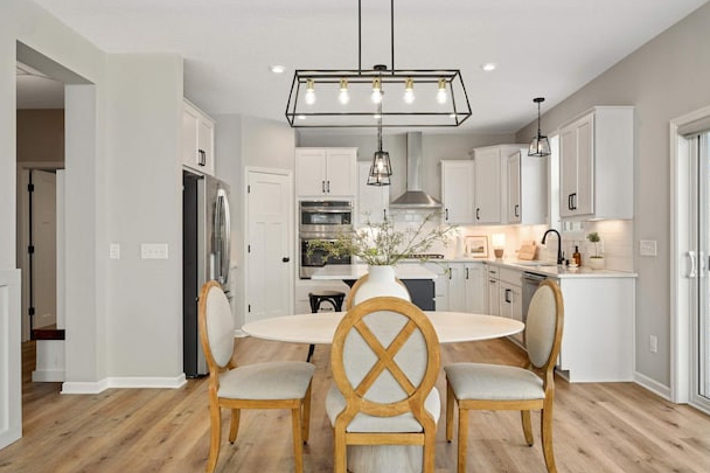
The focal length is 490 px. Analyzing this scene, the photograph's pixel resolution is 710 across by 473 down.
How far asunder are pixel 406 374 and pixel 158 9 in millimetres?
2855

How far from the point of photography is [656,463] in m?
2.48

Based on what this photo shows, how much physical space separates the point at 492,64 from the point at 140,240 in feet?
10.8

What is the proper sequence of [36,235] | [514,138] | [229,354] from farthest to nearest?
[514,138]
[36,235]
[229,354]

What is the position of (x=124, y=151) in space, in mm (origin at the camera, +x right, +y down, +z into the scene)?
(-1835, -678, 3900)

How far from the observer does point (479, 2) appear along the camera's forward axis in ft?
10.3

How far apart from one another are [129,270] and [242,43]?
2.00 m

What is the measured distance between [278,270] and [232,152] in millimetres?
1571

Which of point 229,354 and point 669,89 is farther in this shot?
point 669,89

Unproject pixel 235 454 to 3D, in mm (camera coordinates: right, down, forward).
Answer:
(-640, 1168, 2612)

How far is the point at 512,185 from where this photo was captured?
20.2 feet

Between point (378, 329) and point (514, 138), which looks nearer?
point (378, 329)

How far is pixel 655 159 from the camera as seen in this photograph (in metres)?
3.69

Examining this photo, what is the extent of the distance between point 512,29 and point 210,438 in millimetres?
3356

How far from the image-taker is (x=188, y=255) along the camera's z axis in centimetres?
416

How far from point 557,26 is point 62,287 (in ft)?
14.0

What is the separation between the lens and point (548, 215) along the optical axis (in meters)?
5.75

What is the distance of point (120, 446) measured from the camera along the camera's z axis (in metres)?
2.75

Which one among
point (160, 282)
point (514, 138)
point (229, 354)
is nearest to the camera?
point (229, 354)

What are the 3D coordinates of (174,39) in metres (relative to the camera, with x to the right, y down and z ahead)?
(-1.36, -1.49, 3.70)

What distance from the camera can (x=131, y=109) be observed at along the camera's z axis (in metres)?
3.92

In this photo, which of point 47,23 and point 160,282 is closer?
point 47,23

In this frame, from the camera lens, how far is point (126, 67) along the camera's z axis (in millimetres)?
3942
